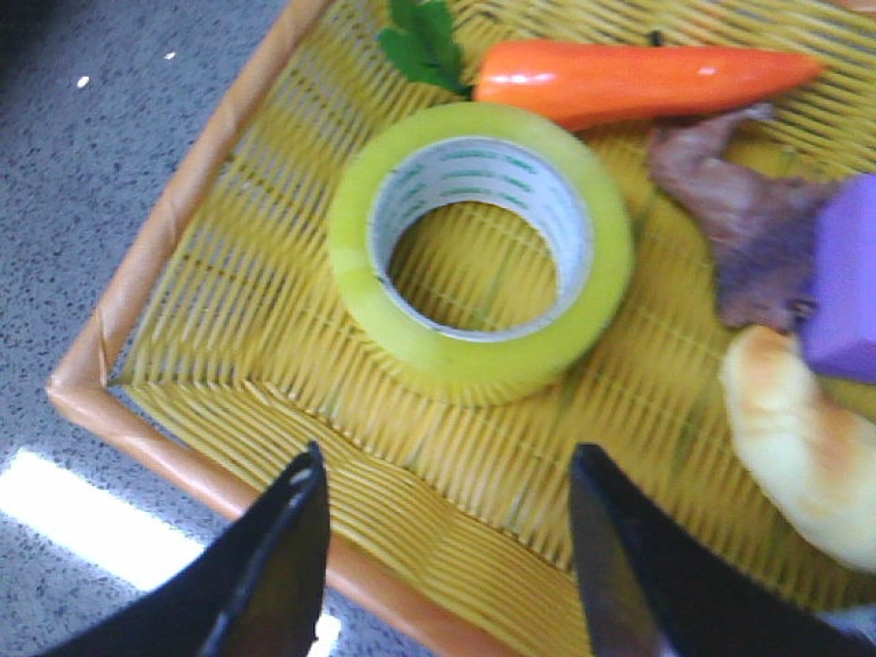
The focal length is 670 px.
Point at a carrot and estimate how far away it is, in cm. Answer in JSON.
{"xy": [582, 85], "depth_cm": 27.9}
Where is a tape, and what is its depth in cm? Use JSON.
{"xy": [503, 156], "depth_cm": 26.5}
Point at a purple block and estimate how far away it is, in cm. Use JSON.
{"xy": [838, 336], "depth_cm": 24.0}
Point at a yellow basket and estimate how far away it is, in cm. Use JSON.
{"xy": [251, 363], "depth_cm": 26.7}
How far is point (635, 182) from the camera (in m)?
0.31
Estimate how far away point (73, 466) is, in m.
0.28
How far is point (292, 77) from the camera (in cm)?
26.6
